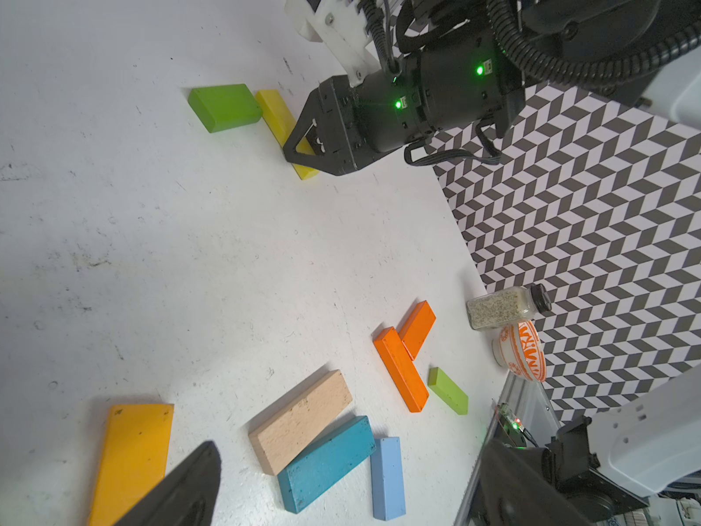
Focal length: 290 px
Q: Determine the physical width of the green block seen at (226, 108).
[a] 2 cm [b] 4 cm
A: [b]
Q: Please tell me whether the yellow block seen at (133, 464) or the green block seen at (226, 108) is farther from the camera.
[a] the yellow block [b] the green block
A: [b]
